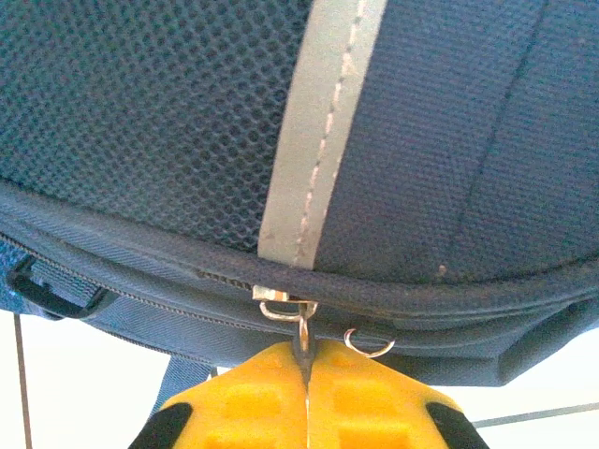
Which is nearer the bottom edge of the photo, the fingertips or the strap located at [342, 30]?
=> The fingertips.
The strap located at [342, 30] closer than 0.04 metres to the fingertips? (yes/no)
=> No.
